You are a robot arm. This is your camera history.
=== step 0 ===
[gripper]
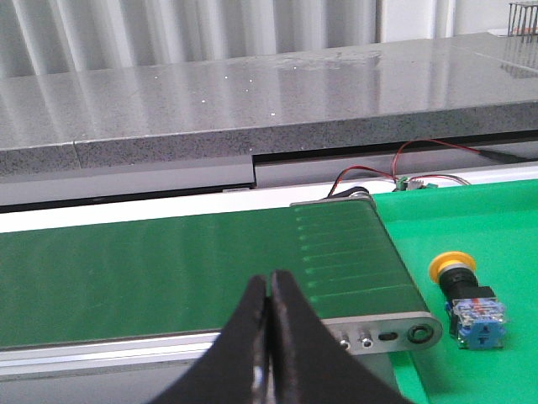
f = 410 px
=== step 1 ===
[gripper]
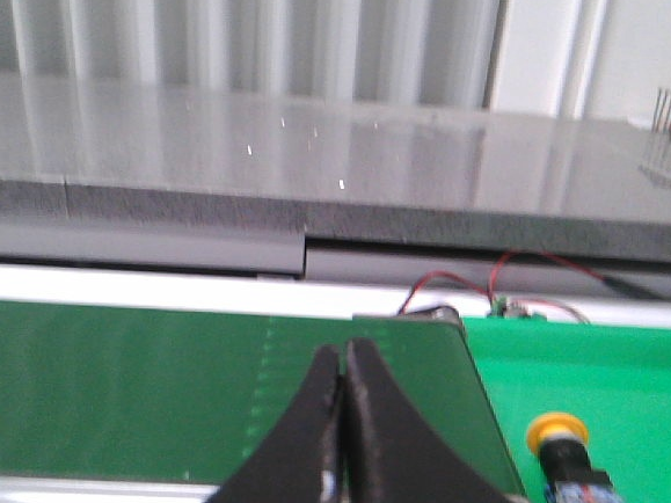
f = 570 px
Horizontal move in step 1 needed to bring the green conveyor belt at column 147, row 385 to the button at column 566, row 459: right.
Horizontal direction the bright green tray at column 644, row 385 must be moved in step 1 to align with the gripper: left.
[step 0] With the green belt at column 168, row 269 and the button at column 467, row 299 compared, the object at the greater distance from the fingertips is the button.
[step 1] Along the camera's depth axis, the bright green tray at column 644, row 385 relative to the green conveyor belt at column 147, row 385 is farther.
